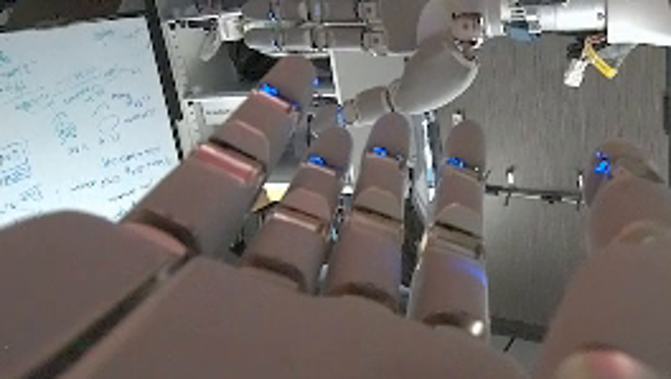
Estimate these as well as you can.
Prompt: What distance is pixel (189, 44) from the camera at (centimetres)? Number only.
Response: 225.8

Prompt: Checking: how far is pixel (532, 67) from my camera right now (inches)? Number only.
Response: 70.4

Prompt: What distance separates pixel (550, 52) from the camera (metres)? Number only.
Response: 1.734

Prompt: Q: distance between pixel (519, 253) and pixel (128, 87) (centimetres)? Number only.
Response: 146.5

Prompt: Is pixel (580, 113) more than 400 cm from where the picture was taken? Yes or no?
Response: No

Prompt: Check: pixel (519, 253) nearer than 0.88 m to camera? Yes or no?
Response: No

